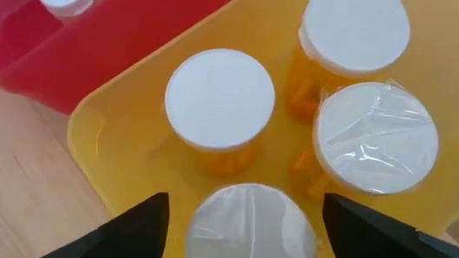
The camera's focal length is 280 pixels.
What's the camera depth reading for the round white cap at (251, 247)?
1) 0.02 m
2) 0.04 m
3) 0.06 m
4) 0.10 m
4
